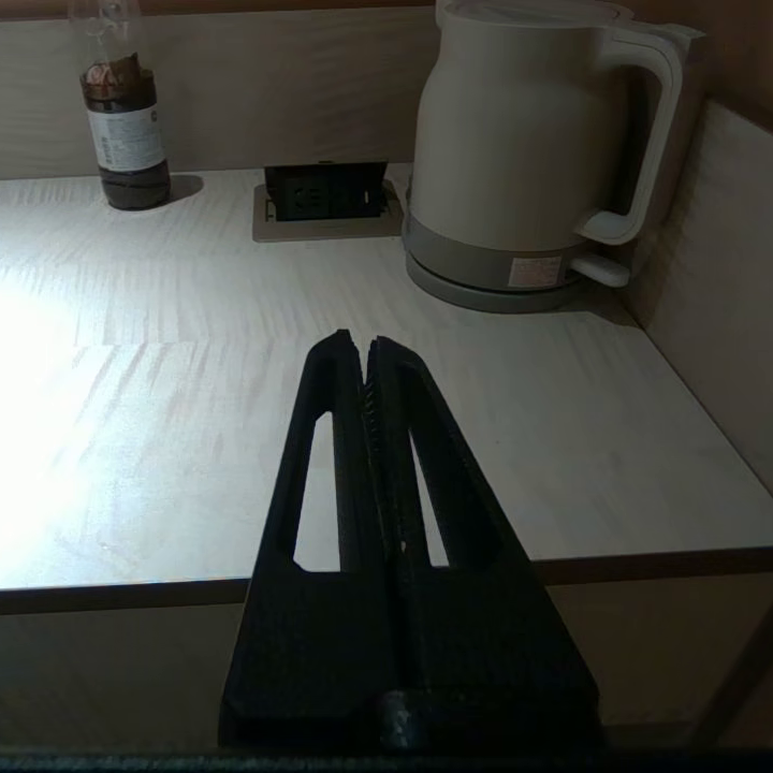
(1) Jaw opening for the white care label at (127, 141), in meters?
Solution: 0.059 m.
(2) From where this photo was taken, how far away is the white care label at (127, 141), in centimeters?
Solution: 61.8 cm.
